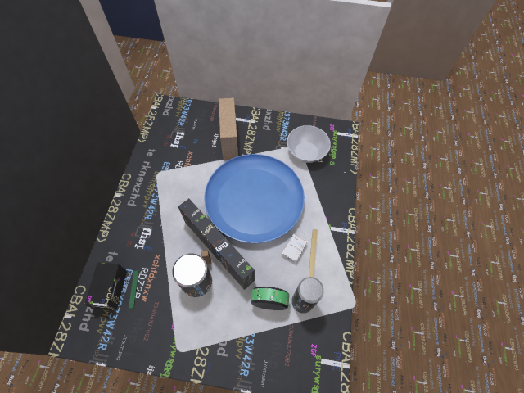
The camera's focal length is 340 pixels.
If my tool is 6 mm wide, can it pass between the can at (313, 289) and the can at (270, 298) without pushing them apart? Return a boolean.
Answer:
True
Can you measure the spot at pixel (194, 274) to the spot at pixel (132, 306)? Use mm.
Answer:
194
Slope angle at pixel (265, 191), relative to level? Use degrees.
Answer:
0
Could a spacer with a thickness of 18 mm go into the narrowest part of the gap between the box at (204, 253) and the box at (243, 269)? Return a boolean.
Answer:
False
